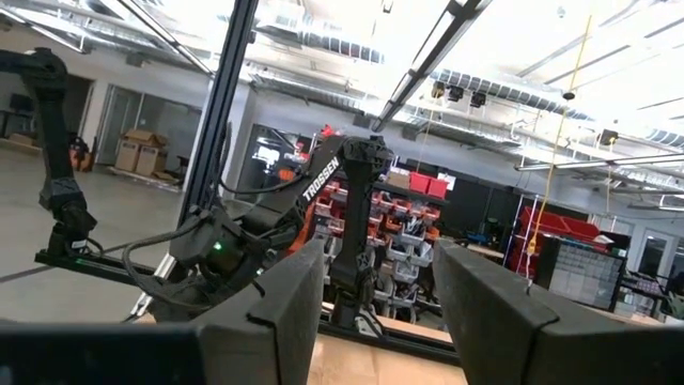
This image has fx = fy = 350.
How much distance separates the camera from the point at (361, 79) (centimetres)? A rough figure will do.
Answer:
The point at (361, 79) sits about 448 cm away.
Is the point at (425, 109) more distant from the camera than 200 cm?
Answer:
yes
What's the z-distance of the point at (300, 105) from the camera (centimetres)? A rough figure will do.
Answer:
Maybe 498 cm.
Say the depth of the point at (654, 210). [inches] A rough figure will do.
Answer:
Approximately 183 in.
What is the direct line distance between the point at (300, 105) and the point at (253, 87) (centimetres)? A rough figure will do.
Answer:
Around 73 cm, point to point.
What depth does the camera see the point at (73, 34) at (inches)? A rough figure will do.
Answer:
Roughly 188 in.
